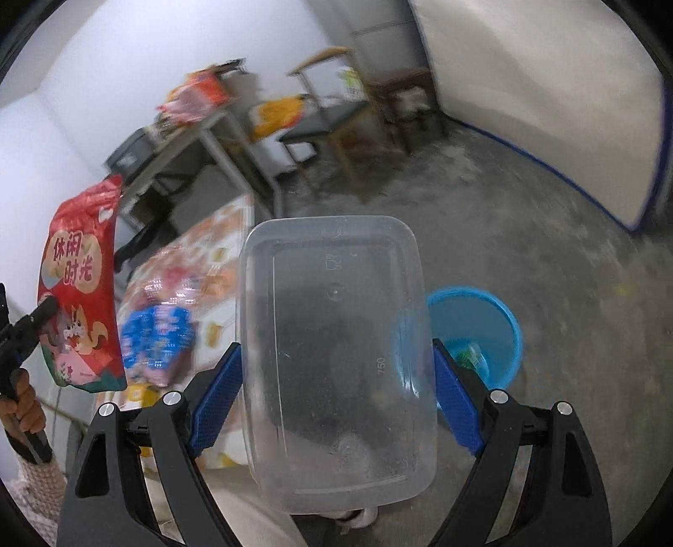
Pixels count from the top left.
### What's the depth of pixel (470, 97) in this frame?
[A] 731.8 cm [B] 198.4 cm [C] 381.0 cm [D] 103.3 cm
D

### How far apart, point to point, are the blue trash bin located at (483, 328) and the floor located at (525, 219)?
[A] 28.2 cm [B] 14.2 cm [C] 56.0 cm [D] 7.2 cm
C

### depth of the floor located at (525, 219)
[A] 34.8 cm [B] 74.5 cm
B

### Depth of pixel (273, 65) from the viewer?
[A] 109.2 cm [B] 156.5 cm
B

